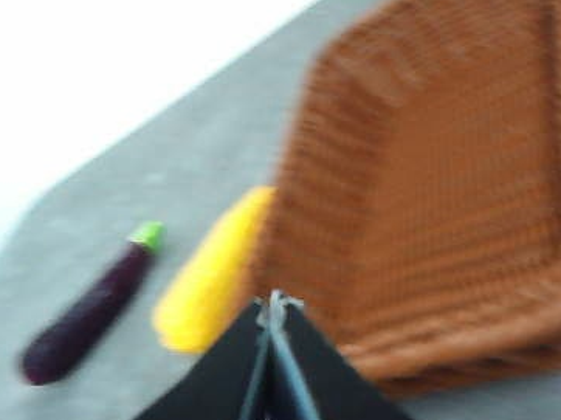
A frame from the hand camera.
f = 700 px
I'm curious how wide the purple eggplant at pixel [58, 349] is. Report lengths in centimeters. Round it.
I'd estimate 3 centimeters.

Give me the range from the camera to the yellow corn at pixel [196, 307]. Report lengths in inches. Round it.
Looks like 18 inches.

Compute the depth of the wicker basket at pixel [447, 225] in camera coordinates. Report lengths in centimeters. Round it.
Depth: 37 centimeters.

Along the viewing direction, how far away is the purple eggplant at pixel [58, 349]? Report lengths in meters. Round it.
0.56 meters.

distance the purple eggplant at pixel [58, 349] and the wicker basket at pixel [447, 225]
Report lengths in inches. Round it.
14 inches

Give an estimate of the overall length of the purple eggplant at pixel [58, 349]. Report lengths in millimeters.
156 millimeters, roughly.

